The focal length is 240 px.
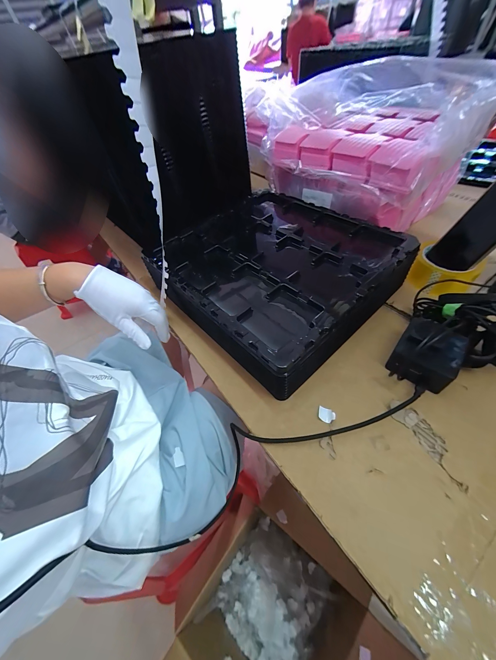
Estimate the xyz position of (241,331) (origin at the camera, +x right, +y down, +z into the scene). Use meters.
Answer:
(-0.008, 0.002, 0.321)

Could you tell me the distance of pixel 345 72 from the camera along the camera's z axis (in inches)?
26.07

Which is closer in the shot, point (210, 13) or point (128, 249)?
point (128, 249)

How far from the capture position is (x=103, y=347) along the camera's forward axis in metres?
0.531

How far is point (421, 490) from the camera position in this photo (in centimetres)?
26.6

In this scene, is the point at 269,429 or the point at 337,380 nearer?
the point at 269,429

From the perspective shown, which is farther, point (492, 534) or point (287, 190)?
point (287, 190)

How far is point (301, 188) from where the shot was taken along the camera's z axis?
58.0cm

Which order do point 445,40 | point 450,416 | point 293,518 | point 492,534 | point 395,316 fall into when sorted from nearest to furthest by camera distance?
point 492,534
point 450,416
point 395,316
point 293,518
point 445,40

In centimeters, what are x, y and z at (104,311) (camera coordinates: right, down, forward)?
(-21.3, -2.8, 36.1)

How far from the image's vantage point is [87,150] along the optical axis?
0.486 metres

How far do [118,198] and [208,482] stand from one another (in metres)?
0.615

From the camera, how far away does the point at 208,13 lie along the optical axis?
1.400m

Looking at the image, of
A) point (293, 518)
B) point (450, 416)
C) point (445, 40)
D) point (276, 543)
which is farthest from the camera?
point (445, 40)

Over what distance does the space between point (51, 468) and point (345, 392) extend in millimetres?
336

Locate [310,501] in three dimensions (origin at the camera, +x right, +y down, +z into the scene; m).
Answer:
(0.068, 0.188, 0.268)

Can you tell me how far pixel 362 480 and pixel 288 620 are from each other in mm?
625

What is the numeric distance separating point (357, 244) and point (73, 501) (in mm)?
556

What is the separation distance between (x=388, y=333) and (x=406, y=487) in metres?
0.219

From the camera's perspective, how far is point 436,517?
250 millimetres

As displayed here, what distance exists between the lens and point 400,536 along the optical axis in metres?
0.244

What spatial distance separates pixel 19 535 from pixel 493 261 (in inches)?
30.57

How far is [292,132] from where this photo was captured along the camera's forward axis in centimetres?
57.2
